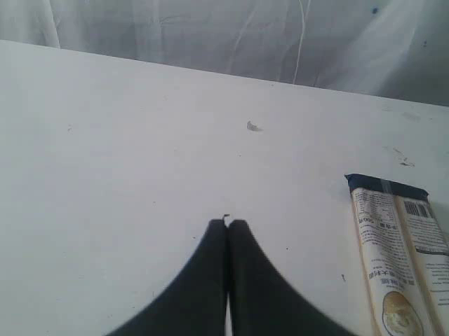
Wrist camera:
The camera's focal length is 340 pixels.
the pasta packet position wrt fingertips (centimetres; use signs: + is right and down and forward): 16, 13, 16
